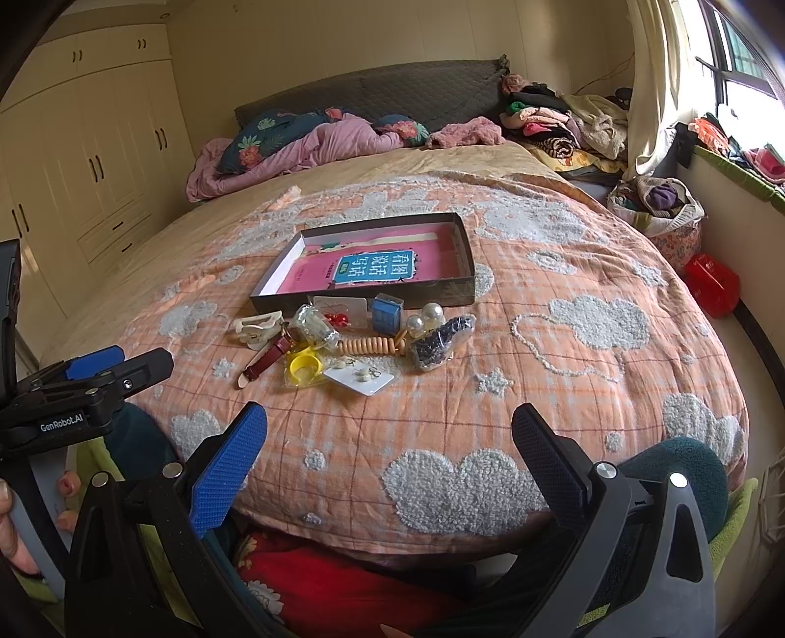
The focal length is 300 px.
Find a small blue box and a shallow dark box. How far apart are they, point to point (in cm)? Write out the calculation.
Small blue box: at (385, 308), depth ≈ 32.9 cm
Shallow dark box: at (448, 291), depth ≈ 35.2 cm
Difference in the image plane ≈ 7.7 cm
Depth difference = 35.2 − 32.9 = 2.3 cm
Total distance = √(difference in the image plane² + depth difference²) = √(7.7² + 2.3²) = 8.0 cm
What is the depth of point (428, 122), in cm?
175.0
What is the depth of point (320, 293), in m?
0.37
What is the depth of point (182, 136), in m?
2.00
